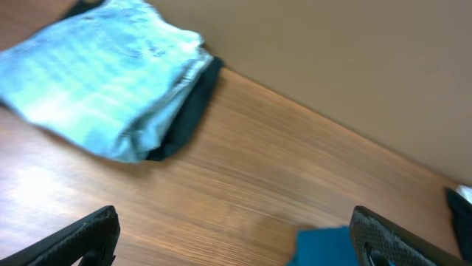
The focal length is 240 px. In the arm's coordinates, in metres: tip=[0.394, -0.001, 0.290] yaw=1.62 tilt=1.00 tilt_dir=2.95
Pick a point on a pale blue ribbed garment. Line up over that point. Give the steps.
Pale blue ribbed garment: pixel (99, 77)
Where the gripper would land: (160, 249)
Error right in the image ≈ -0.130 m
Error up in the image ≈ 0.222 m
Image right, in the arm's axes = (cos(yaw), sin(yaw)) = (cos(1.62), sin(1.62)) = (-0.049, 0.999)
Image up, in the arm's axes = (-sin(yaw), cos(yaw)) = (-0.999, -0.049)
Move = error right × image right + error up × image up = -0.130 × (-0.049, 0.999) + 0.222 × (-0.999, -0.049) = (-0.215, -0.141) m
Goal = tip + move = (0.394, -0.001) + (-0.215, -0.141) = (0.179, -0.142) m
Length of the move = √((-0.215)² + (-0.141)²) = 0.257 m
Lined up to begin with (within 0.02 m)? 0.257 ≥ 0.02, so no
